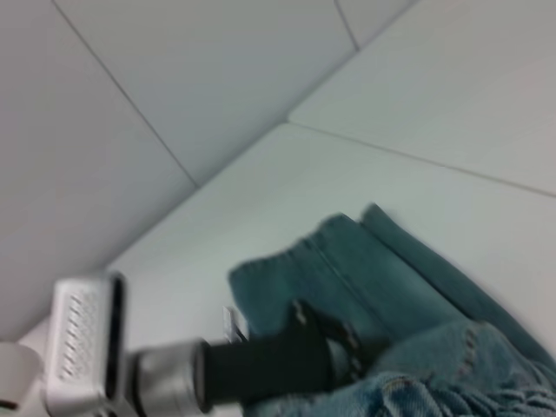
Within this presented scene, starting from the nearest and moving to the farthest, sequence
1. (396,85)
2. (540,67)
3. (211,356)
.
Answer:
1. (211,356)
2. (540,67)
3. (396,85)

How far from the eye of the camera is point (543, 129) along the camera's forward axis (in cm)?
57.1

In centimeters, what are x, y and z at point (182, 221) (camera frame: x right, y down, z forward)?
(-16.3, 1.9, 84.9)

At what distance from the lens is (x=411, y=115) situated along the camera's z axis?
729 millimetres

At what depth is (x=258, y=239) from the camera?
705 mm

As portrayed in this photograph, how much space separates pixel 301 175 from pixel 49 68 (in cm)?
39.1

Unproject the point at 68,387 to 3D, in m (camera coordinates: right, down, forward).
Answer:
(-0.133, 0.111, 0.329)

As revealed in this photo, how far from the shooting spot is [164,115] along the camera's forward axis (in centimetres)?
86.3

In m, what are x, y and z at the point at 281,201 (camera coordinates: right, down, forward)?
(-0.004, -0.011, 0.743)

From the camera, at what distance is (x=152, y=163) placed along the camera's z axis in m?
0.88

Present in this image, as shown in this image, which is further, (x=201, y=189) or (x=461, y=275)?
(x=201, y=189)

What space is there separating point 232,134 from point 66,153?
0.900ft

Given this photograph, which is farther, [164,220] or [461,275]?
[164,220]

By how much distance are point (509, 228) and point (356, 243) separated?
154mm

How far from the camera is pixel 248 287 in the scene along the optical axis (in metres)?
0.61

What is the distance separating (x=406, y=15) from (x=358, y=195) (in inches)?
19.62

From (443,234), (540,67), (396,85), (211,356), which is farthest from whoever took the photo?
(396,85)

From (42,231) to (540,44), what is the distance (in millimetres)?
766

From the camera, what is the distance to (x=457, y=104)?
0.69m

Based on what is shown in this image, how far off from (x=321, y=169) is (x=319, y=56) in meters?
0.31

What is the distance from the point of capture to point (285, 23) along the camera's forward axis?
911 mm

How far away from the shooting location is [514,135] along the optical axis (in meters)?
0.59
